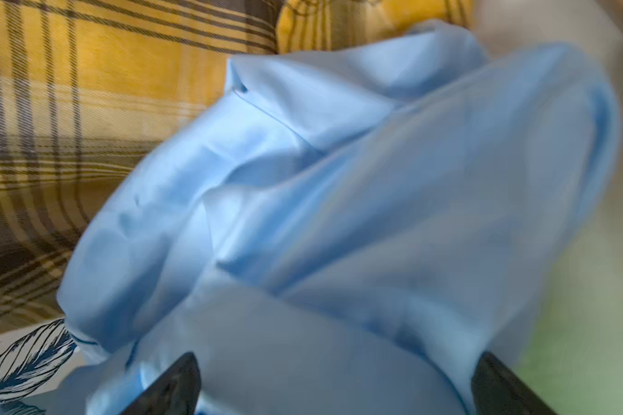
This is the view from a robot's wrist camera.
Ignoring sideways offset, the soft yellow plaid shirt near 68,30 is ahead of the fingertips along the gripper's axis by 0.119 metres.
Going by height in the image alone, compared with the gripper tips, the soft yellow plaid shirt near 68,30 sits higher.
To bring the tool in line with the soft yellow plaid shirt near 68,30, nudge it left.
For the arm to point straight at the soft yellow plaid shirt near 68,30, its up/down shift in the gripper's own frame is 0.087 metres up.
